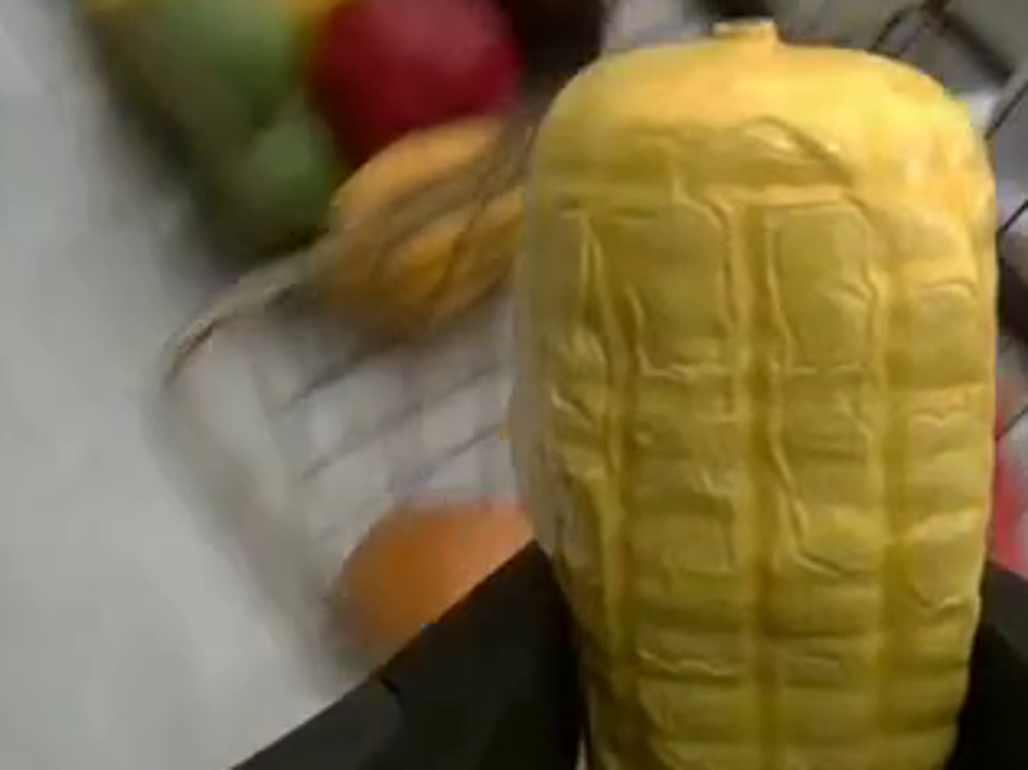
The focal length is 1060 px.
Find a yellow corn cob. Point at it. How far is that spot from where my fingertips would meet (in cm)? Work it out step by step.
Where the fingertips would meet: at (741, 585), depth ≈ 10.9 cm
Yellow corn cob: at (752, 402), depth ≈ 8.0 cm
Ahead = object depth - fingertip depth = 8.0 - 10.9 = -2.9 cm
Right of the fingertips ≈ -0.2 cm
Down from the fingertips ≈ -1.9 cm
Distance = √(ahead² + right² + down²) = √((-2.9)² + (-0.2)² + (-1.9)²) = 3.5 cm
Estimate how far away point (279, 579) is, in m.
0.31
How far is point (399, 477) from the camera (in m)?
0.34
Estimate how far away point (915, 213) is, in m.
0.08
